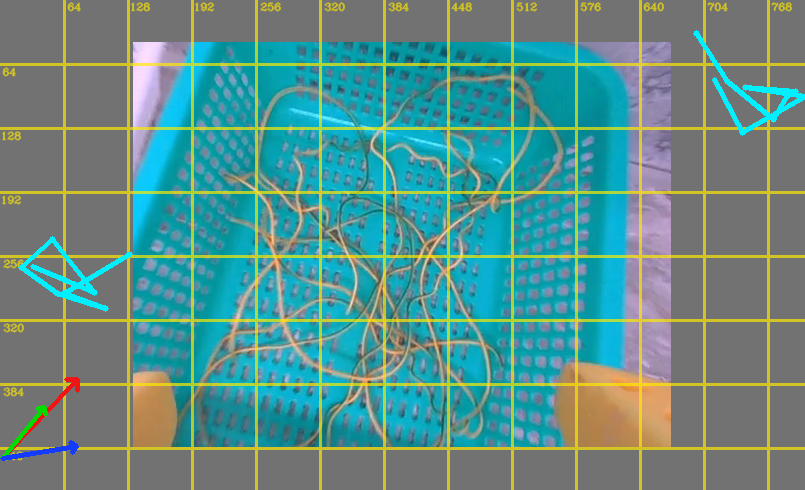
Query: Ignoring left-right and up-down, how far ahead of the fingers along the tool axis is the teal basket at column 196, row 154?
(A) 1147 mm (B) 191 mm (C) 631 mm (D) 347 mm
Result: B
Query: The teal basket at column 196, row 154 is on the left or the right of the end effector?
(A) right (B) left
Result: B
